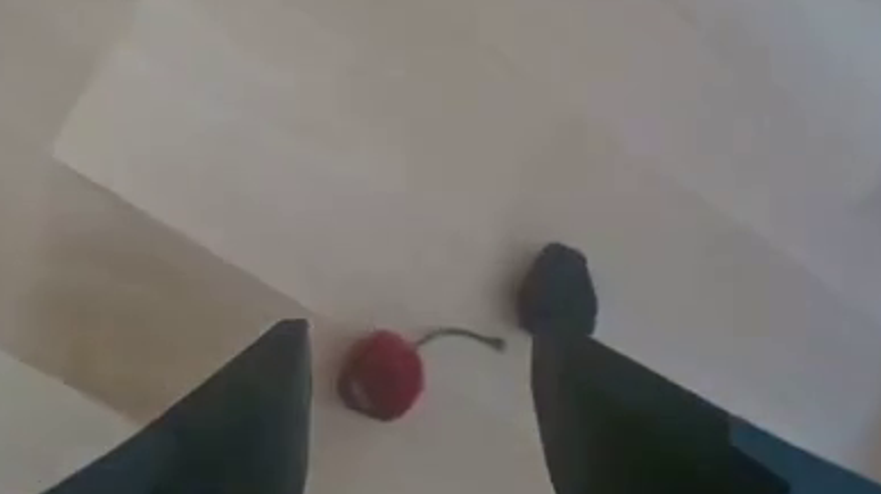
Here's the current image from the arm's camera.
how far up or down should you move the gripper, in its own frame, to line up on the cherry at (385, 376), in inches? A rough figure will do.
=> 2 in down.
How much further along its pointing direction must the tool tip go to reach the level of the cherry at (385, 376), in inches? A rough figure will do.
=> Approximately 3 in.
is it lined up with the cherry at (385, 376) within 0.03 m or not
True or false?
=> False.
